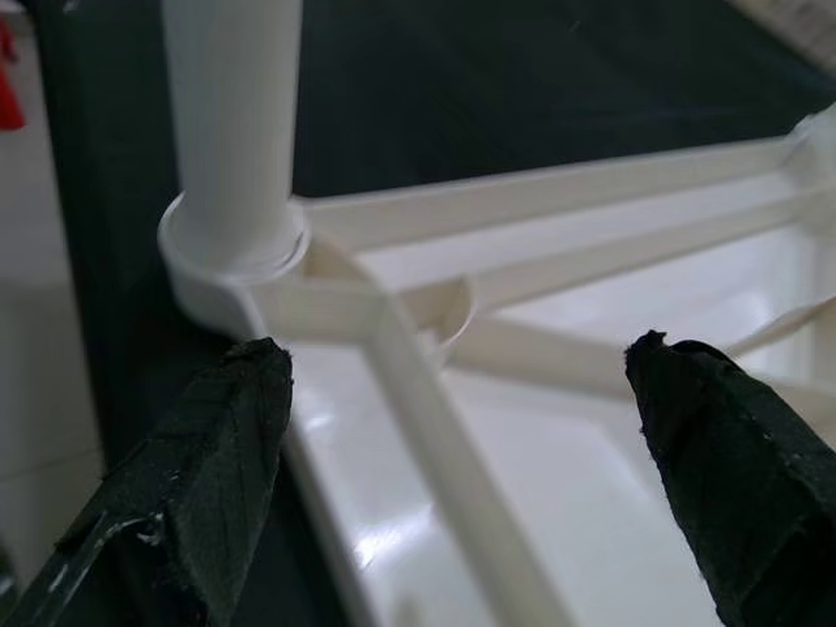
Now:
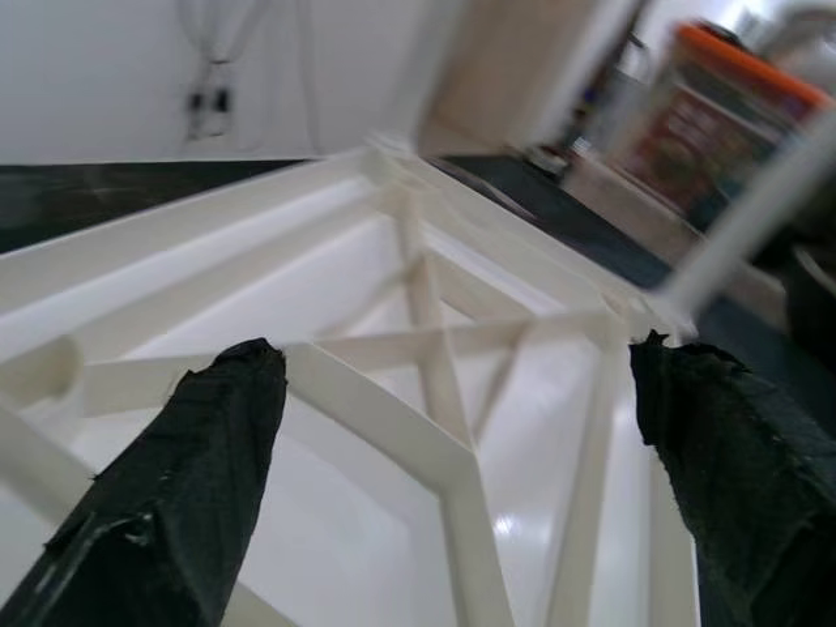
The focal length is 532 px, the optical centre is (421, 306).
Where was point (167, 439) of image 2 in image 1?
on the gripper
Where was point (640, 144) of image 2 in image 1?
out of view
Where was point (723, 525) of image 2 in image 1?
on the gripper
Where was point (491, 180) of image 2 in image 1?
out of view
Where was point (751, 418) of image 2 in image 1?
on the gripper
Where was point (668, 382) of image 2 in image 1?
on the gripper
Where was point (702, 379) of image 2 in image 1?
on the gripper
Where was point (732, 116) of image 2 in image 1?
out of view
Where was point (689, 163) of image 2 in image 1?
out of view
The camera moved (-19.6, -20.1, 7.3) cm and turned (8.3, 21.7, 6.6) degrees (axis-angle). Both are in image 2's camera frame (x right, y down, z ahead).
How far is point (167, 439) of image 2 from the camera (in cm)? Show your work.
Match in image 1: it moves with the camera, so can't triangulate
Estimated depth ≈ 6.9 cm
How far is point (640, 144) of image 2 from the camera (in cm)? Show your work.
Match in image 1: out of view, so can't triangulate
Estimated depth ≈ 93.2 cm
